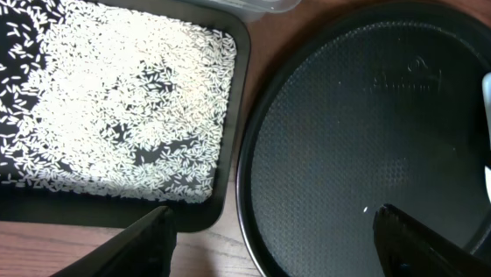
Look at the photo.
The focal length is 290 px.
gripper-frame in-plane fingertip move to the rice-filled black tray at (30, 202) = 209 mm to the left and 96 mm down
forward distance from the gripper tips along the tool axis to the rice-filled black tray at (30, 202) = 112 mm
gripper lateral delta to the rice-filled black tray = 209 mm to the left
